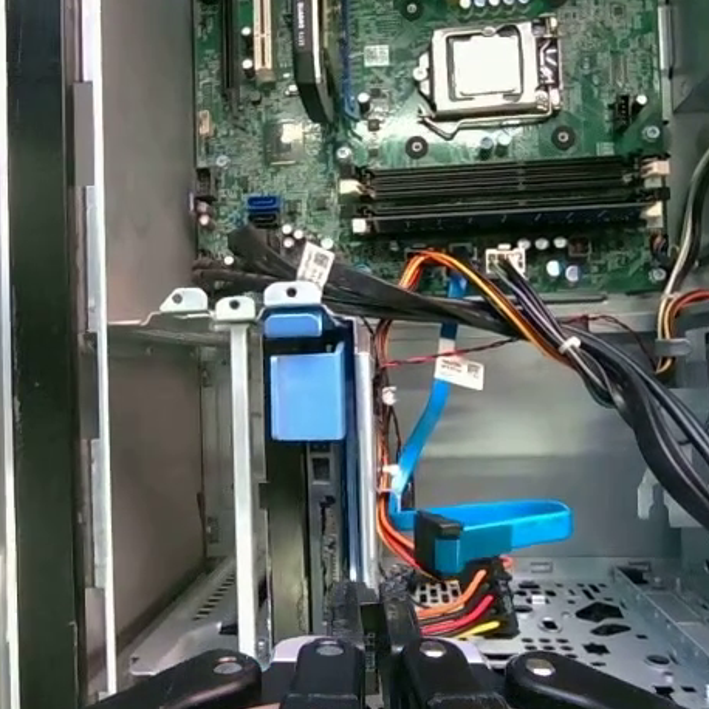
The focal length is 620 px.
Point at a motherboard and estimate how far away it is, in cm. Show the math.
Location: (380, 126)
Edges: (197, 140), (666, 140)
Apparent size = 666 - 197 = 469 px
True size ≈ 24.4 cm
Depth = focal length × true size / apparent size = 620 × 24.4 / 469 = 32.3 cm
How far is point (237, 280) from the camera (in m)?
0.280
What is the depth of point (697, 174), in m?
0.300
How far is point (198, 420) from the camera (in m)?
0.340
